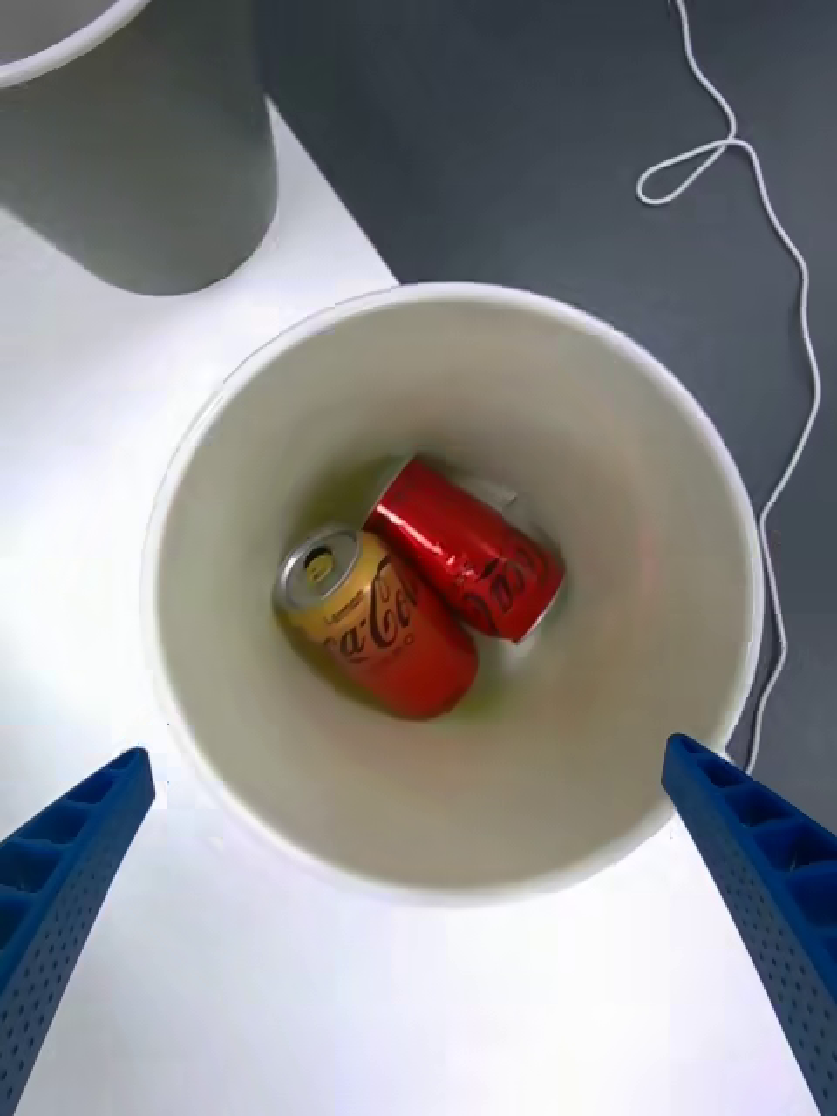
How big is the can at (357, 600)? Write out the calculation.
Actual size ≈ 12.3 cm
Endpoints: (299, 546), (459, 696)
Apparent size = √((459 - 299)² + (696 - 546)²) = 219 px
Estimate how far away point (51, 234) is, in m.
0.37
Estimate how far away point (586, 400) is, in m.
0.28
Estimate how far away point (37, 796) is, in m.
0.45
